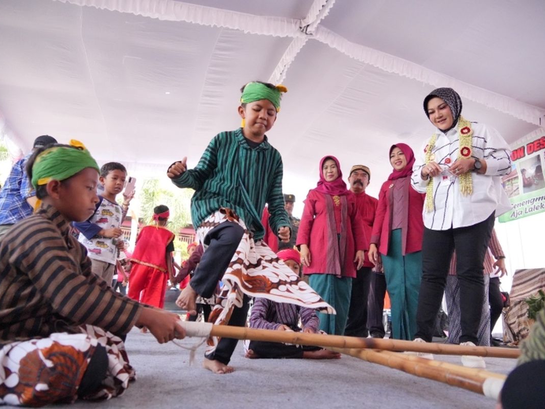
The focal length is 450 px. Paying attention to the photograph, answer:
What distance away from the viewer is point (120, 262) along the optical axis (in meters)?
5.14

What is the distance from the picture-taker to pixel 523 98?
17.9ft

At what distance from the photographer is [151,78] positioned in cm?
604

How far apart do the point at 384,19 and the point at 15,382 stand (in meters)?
4.66

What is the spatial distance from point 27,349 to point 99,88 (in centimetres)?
574

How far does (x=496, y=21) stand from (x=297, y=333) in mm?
4062

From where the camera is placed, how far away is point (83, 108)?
6.86 m

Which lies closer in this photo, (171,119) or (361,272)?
(361,272)

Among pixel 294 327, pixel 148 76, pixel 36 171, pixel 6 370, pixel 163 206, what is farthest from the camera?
pixel 148 76

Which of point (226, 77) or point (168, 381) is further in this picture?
point (226, 77)

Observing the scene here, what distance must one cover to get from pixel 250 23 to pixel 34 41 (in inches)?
102

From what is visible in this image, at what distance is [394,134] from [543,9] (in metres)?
3.09

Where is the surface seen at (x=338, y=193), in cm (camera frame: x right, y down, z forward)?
(58, -10, 390)

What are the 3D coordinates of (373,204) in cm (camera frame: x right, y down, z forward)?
(99, 0, 439)

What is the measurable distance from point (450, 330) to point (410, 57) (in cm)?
314

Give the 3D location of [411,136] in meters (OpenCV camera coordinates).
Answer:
(2.17, -1.07, 6.97)

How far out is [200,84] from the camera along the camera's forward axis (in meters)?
6.17

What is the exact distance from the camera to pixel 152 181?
40.6 ft

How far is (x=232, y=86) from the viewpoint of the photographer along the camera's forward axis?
6245mm

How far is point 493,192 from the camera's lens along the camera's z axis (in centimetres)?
255

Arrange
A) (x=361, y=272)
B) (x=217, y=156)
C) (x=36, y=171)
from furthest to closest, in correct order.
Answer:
(x=361, y=272), (x=217, y=156), (x=36, y=171)

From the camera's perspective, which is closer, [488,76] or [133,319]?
[133,319]

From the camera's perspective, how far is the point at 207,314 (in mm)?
3694
